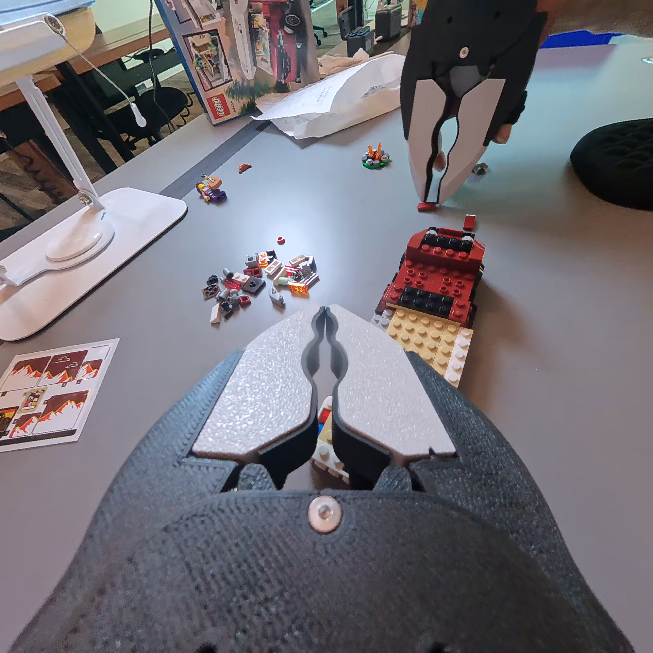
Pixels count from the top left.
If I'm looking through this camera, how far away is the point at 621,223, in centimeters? 22.2 centimeters
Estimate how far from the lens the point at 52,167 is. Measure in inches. 48.4 inches
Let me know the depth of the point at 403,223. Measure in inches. 10.4 inches
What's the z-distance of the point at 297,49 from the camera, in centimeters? 47.1 centimeters
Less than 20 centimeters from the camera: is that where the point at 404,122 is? no
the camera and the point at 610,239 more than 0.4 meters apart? no
